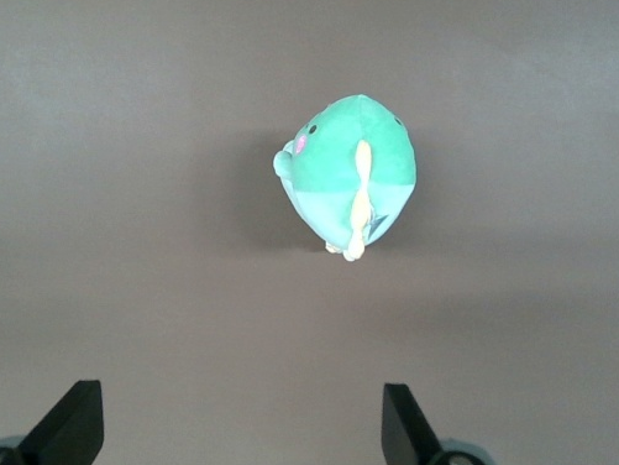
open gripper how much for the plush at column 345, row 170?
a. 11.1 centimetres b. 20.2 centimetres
a
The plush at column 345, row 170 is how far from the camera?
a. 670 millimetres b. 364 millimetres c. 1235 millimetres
b
